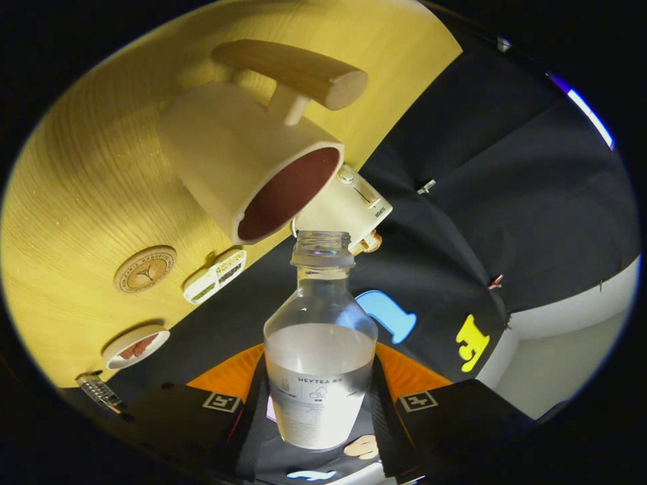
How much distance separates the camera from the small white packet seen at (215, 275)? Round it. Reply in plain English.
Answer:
The small white packet seen at (215, 275) has a depth from the camera of 33 cm.
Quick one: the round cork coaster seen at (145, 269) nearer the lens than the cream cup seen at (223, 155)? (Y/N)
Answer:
N
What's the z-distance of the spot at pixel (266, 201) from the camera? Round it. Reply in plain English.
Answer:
The spot at pixel (266, 201) lies at roughly 13 cm from the camera.
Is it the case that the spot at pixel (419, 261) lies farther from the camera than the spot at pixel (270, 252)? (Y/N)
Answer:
Y
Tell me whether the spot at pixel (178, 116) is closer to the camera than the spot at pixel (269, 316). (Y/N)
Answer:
Y
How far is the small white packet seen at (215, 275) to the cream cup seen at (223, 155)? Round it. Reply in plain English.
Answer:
The distance separating the small white packet seen at (215, 275) and the cream cup seen at (223, 155) is roughly 31 cm.
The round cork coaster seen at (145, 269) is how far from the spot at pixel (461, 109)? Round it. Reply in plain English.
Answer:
distance from the spot at pixel (461, 109) to the round cork coaster seen at (145, 269) is roughly 116 cm
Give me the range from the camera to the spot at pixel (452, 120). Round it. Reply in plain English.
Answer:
The spot at pixel (452, 120) is at a depth of 72 cm.
